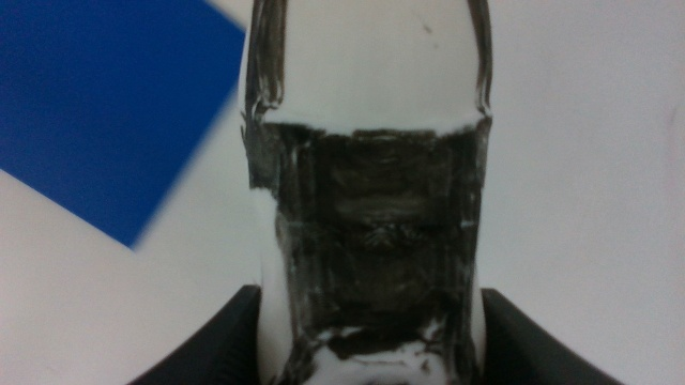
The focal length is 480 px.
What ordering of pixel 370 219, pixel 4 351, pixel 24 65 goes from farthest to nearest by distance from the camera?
pixel 4 351 → pixel 24 65 → pixel 370 219

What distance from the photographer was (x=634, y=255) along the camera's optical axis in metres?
0.24

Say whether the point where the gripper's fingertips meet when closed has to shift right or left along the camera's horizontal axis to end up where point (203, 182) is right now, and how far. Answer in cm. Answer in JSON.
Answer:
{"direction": "left", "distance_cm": 6.8}

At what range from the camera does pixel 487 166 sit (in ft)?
0.73

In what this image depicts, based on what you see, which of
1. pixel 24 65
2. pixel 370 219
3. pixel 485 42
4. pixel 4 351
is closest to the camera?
pixel 370 219

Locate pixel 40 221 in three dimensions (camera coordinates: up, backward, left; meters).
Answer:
(-0.013, -0.213, 0.132)

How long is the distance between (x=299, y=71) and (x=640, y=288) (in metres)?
0.24

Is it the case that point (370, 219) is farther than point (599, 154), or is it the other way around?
point (599, 154)

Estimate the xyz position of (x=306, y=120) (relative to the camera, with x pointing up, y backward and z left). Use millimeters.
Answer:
(11, -77, 6)

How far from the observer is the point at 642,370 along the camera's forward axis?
0.25 m

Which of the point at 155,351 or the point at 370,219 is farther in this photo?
the point at 155,351

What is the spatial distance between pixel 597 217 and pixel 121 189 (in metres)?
0.22

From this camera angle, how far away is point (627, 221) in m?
0.23

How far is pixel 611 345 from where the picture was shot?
0.25 meters

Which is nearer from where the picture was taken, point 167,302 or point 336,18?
point 336,18

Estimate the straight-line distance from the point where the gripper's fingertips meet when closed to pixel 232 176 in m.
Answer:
0.12

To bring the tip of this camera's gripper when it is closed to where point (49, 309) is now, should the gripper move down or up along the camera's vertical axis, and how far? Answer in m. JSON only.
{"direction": "down", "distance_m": 0.022}

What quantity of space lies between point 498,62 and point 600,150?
65mm

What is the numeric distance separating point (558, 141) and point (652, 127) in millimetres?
45

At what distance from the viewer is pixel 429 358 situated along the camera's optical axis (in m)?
0.08

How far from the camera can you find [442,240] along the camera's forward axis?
0.16 m

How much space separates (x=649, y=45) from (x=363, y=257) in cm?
20.8

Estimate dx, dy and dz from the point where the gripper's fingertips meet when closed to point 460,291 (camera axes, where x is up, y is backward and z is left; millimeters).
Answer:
(-3, -48, -34)

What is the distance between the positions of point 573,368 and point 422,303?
0.03m

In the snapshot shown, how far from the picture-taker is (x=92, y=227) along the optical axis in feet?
0.70

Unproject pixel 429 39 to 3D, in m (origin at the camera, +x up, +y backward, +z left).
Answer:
(0.025, -0.079, -0.014)

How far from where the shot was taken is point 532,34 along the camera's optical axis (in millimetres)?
212
